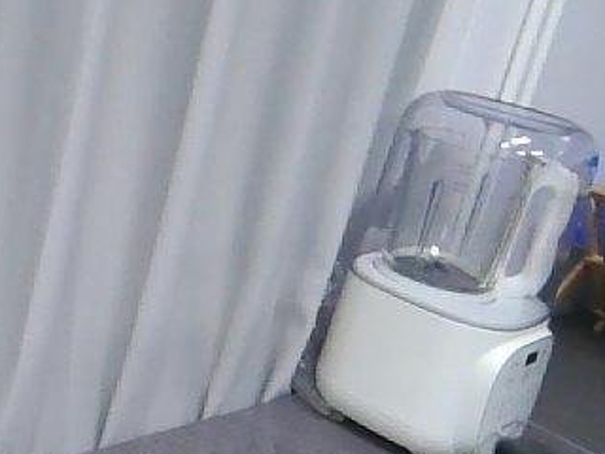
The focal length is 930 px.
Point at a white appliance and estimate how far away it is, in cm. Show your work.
Position in the image: (437, 345)
Edges: (404, 446), (517, 107)
Apparent span = √((517 - 404)² + (446 - 107)²) = 357 px
True span ≈ 36.6 cm
Depth = focal length · true span / apparent span = 930 · 36.6 / 357 = 95.3 cm
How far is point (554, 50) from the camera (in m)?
1.16
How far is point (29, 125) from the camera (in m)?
0.66
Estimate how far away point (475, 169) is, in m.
0.94
